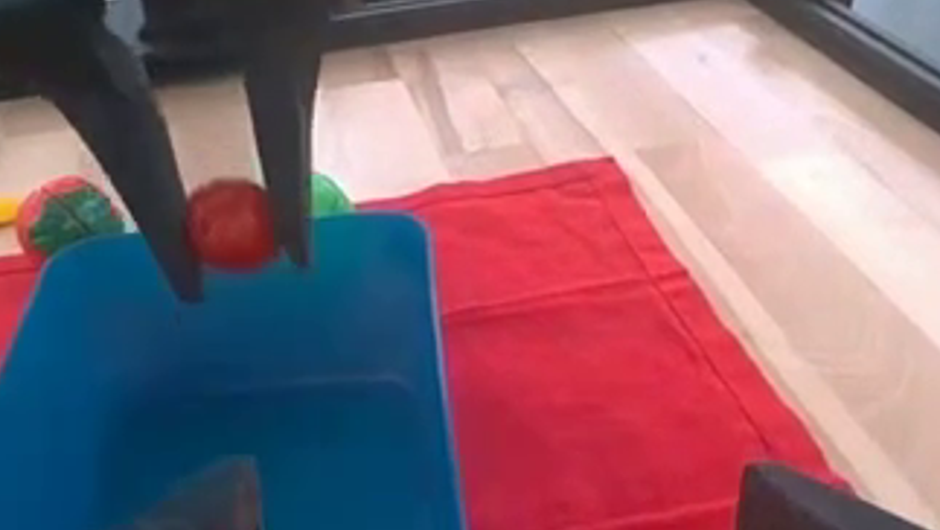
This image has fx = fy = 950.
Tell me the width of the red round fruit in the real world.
0.021 meters
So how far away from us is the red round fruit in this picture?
0.236 meters
